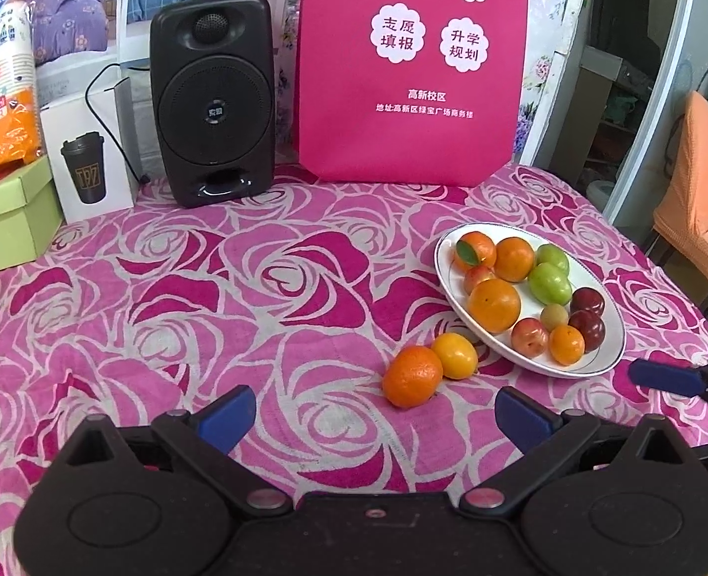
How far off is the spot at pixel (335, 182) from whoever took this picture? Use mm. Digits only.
431
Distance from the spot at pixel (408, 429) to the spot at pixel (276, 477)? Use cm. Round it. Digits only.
9
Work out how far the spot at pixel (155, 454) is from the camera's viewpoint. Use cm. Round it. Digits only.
8
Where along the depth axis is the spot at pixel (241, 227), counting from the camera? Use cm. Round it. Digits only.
35
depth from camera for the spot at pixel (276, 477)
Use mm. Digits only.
181
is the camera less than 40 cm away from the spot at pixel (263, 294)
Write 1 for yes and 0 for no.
1
